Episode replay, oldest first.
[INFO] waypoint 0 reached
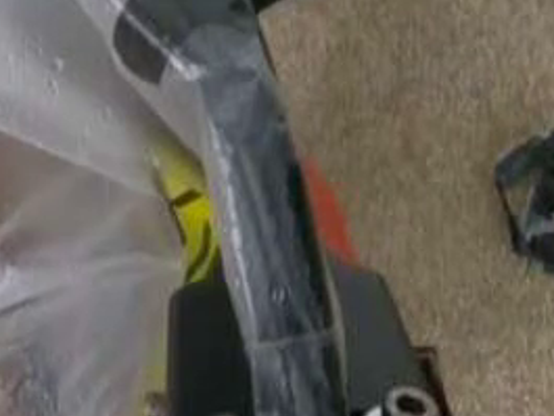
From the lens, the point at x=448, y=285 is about 0.419 m away.
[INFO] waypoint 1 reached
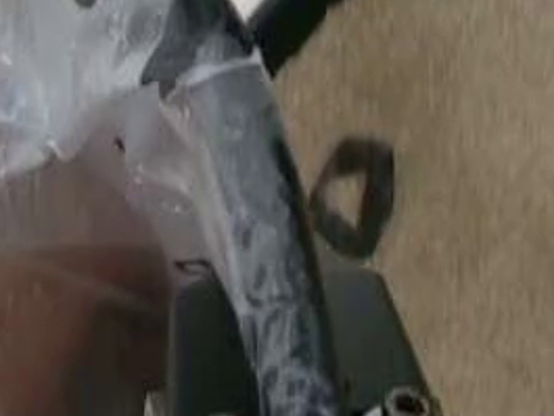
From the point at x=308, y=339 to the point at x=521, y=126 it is 0.385 m.
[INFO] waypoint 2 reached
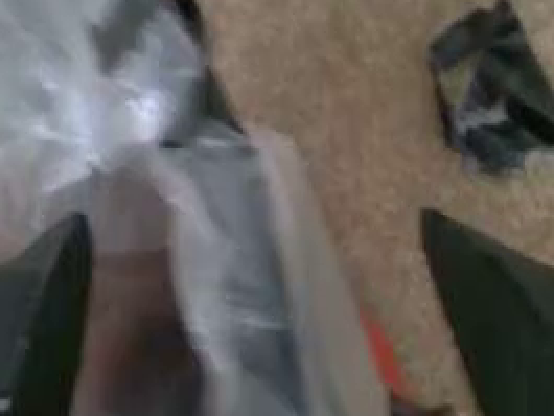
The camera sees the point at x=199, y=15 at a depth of 0.416 m.
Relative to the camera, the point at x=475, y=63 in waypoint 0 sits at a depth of 0.448 m.
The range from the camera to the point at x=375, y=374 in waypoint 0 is 0.102 m.
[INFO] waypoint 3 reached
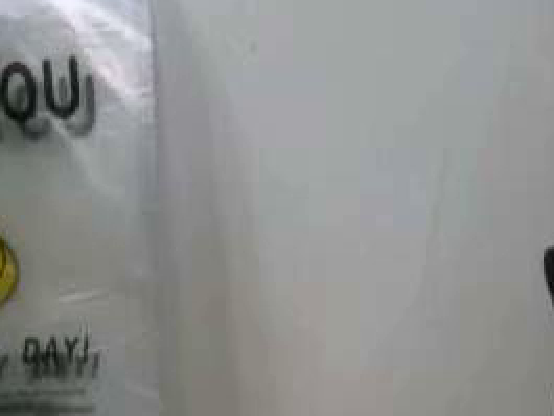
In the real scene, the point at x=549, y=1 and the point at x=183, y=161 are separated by 0.277 m, point to point.
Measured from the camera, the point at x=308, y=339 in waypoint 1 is 0.090 m away.
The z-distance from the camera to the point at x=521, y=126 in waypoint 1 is 0.444 m.
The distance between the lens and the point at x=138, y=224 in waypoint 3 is 0.455 m.
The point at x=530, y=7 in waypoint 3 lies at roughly 0.520 m from the camera.
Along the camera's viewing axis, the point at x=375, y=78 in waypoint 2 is 0.371 m out.
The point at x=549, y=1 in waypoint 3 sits 0.521 m from the camera.
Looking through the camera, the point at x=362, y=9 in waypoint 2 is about 0.379 m away.
